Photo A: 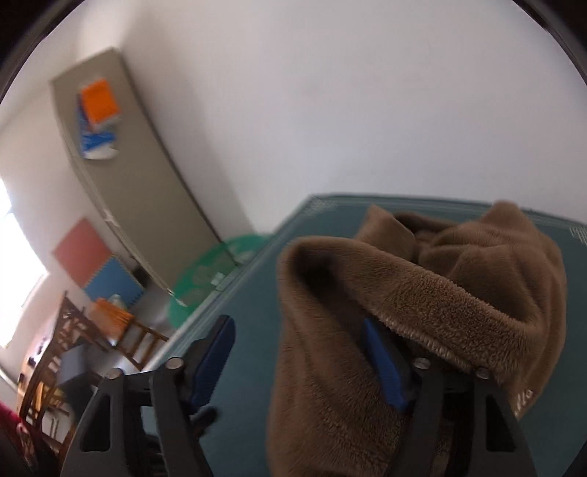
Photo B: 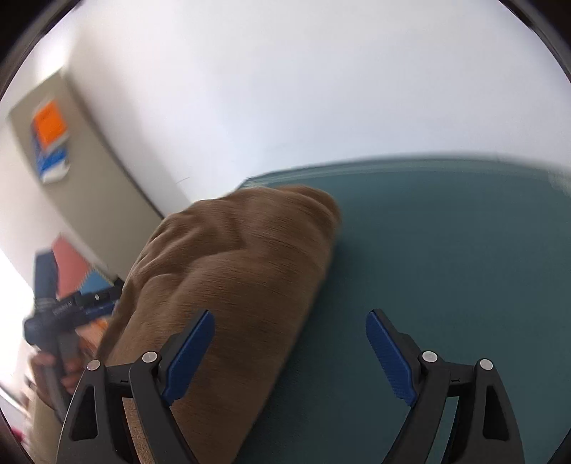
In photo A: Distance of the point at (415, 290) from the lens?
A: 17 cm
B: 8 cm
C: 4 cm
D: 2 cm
B
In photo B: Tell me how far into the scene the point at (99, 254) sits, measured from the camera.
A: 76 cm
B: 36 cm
A
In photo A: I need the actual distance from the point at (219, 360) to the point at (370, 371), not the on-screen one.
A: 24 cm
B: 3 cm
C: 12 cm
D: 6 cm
D
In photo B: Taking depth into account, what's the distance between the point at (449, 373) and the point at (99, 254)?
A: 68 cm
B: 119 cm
B
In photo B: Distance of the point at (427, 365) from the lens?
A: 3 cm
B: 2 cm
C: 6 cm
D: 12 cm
C
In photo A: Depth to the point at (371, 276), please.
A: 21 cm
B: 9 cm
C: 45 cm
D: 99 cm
B
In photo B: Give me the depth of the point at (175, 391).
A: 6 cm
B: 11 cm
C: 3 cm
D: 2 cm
A
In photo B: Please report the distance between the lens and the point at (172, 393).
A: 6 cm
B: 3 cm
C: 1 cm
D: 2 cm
A
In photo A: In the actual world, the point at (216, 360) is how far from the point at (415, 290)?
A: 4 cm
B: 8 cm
B
